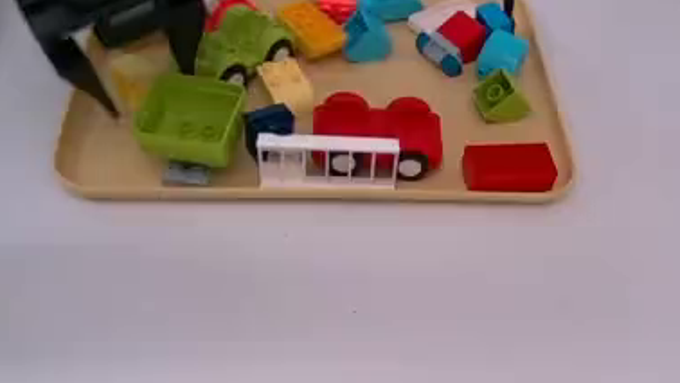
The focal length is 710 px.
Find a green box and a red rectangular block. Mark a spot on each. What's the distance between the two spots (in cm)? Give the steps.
Green box: at (189, 121), depth ≈ 49.9 cm
Red rectangular block: at (493, 166), depth ≈ 51.3 cm
Offset in the image plane ≈ 21.9 cm
Depth offset = 51.3 − 49.9 = 1.4 cm
Straight-line distance = √(offset in the image plane² + depth offset²) = √(21.9² + 1.4²) = 21.9 cm
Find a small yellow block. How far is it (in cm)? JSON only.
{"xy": [321, 36], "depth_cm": 57.5}
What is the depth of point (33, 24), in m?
0.412
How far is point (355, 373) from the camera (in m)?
0.432
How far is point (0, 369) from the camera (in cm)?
40.9
